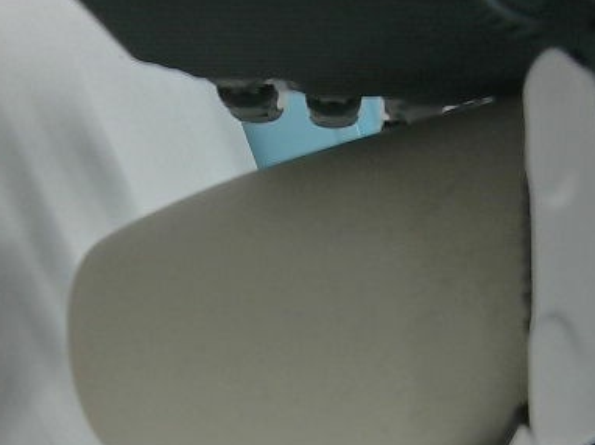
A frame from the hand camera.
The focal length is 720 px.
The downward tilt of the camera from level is 10°.
